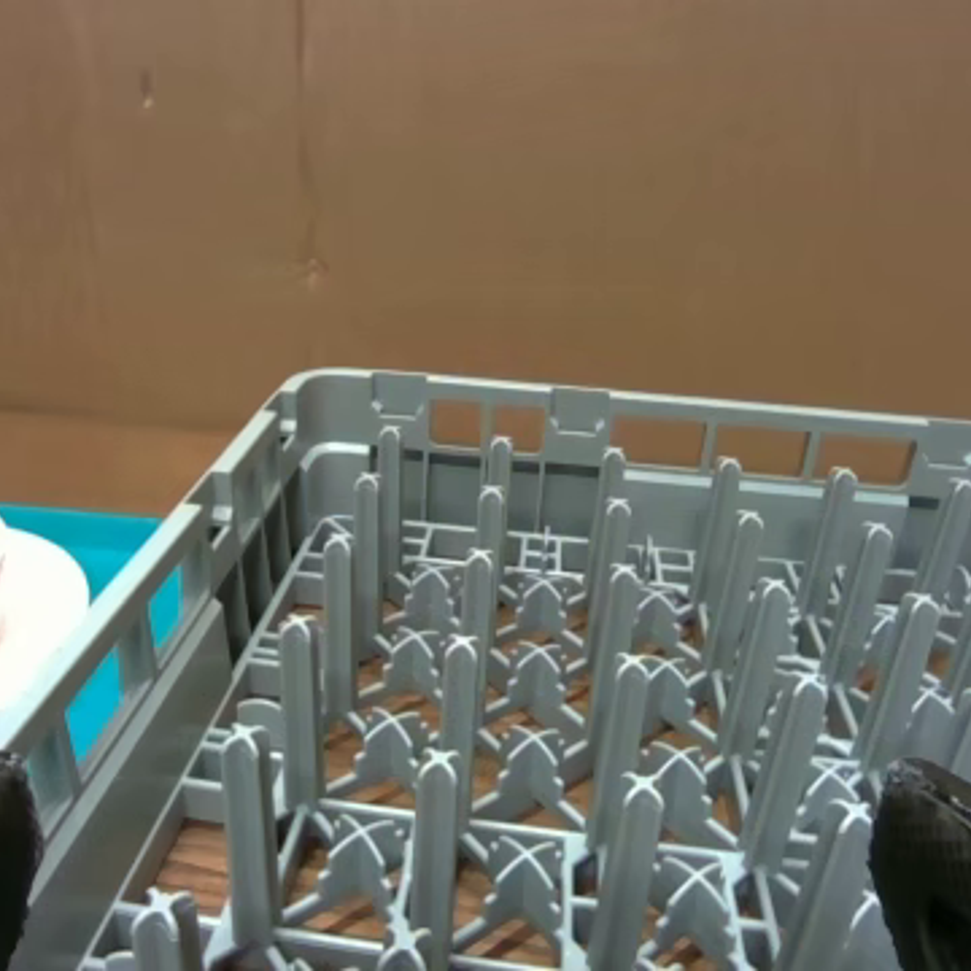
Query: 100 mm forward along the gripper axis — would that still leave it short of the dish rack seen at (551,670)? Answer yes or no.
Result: Yes
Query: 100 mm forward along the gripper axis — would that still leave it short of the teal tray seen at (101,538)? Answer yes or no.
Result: Yes
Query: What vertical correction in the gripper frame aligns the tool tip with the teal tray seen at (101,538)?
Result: Down by 157 mm
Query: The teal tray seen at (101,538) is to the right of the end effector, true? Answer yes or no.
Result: No
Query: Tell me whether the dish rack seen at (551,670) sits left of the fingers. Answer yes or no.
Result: No
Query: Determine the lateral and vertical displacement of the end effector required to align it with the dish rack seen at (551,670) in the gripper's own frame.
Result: Right by 40 mm, then down by 149 mm
